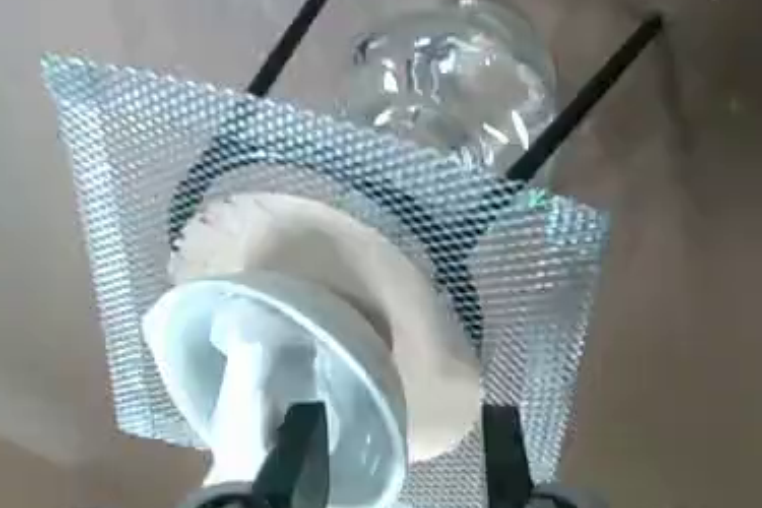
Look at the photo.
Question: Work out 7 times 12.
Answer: 84

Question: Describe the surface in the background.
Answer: A plain brownish-grey surface

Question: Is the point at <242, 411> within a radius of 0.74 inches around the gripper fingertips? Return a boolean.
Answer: False

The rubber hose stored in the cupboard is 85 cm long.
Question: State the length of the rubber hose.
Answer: The rubber hose is 85 cm long.

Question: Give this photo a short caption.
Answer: White dish above wire mesh

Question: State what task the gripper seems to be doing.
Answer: Placing or lifting a white ceramic piece

